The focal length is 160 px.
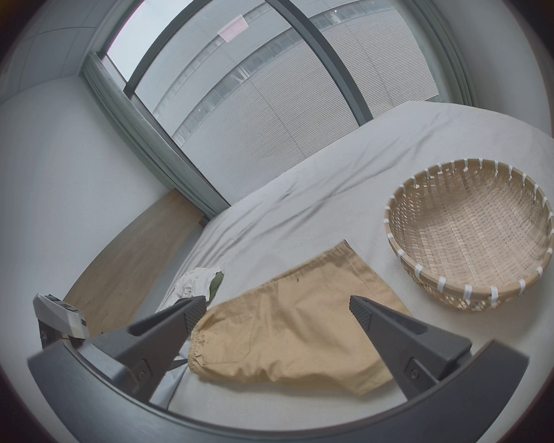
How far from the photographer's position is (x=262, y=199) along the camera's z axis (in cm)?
95.0

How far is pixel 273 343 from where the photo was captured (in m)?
0.243

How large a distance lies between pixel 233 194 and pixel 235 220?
21.93 inches

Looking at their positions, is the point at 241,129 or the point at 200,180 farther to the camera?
the point at 200,180

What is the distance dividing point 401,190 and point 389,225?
0.092 meters

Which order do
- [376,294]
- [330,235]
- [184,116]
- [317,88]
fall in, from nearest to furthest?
1. [376,294]
2. [330,235]
3. [317,88]
4. [184,116]

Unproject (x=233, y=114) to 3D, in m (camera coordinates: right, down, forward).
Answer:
(-0.341, -0.828, 1.047)

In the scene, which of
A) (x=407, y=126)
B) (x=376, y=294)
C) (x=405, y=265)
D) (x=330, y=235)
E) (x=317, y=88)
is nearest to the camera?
(x=405, y=265)

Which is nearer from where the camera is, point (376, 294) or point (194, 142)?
point (376, 294)

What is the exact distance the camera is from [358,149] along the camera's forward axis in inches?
24.81

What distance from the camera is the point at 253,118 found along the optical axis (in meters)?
1.052

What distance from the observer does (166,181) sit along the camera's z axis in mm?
1256

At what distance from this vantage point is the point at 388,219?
0.685ft

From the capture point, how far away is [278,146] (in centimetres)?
115.5

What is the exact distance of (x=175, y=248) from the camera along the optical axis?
1068mm

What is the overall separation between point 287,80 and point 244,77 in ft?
1.026

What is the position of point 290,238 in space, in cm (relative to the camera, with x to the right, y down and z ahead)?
(4.2, 5.1, 47.4)

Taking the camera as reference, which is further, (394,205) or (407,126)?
(407,126)

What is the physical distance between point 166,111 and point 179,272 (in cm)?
138.8

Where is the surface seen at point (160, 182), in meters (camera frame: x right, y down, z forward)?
(-1.119, -0.370, 1.270)

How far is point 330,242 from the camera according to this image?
1.189 ft

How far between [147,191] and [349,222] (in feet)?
5.061

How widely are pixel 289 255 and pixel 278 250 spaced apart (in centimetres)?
5.5
